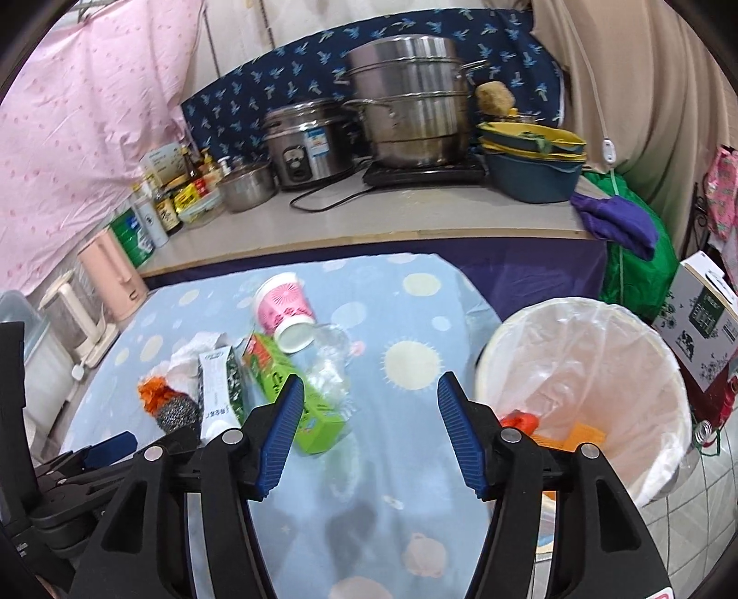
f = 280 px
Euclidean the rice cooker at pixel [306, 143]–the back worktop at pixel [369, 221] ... 36.1 cm
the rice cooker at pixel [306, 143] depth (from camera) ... 65.5 cm
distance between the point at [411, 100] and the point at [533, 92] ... 45.8 cm
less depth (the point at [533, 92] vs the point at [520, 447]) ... The point at [520, 447]
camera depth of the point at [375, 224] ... 49.2 cm
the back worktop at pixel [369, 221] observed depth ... 50.4 cm
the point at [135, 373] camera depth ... 35.2 cm
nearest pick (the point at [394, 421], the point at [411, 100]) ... The point at [394, 421]
